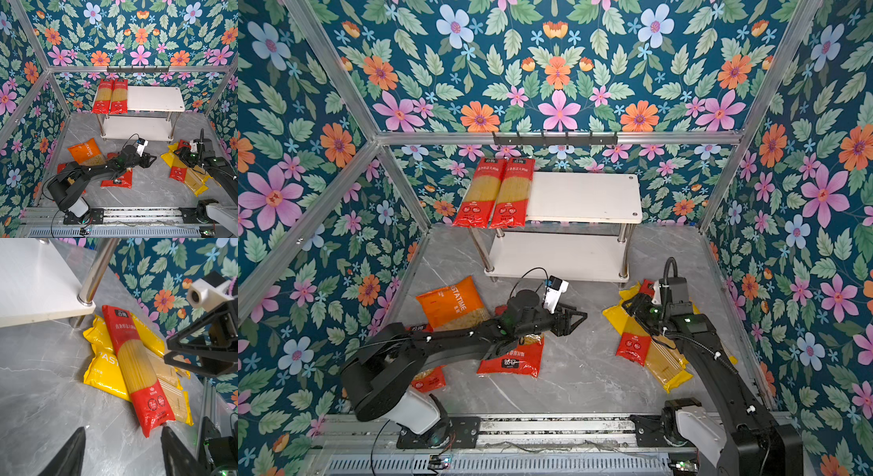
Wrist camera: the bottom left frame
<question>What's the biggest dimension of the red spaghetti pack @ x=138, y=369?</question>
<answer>~10.8 inches</answer>
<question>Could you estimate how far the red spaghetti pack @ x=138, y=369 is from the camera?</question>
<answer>~11.2 inches</answer>
